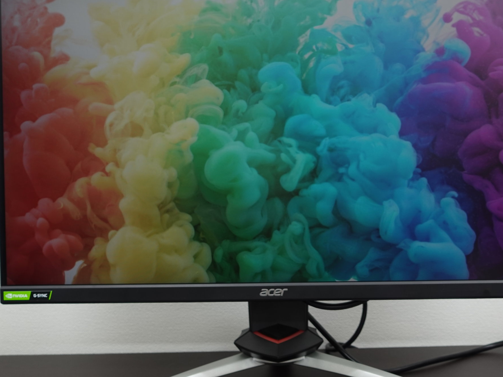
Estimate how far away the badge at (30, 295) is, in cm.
69.3
